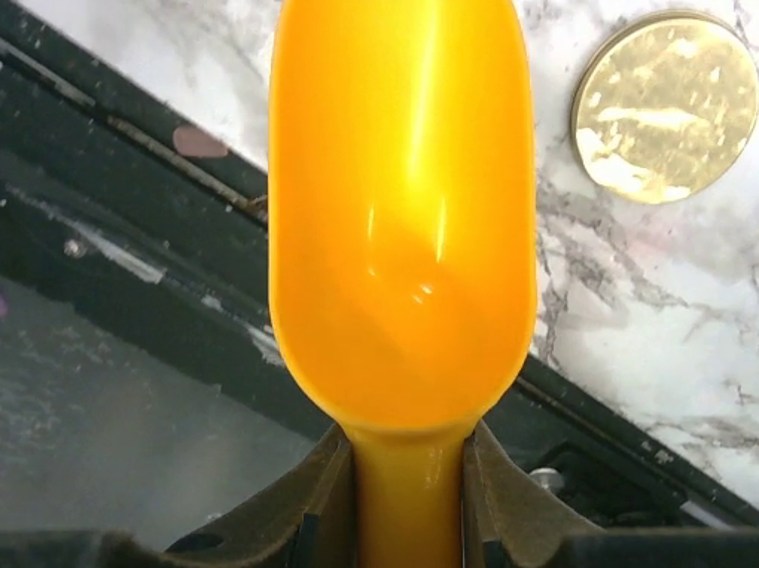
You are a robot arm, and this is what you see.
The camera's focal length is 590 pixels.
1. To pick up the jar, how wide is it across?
0.083m
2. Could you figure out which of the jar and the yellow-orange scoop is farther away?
the jar
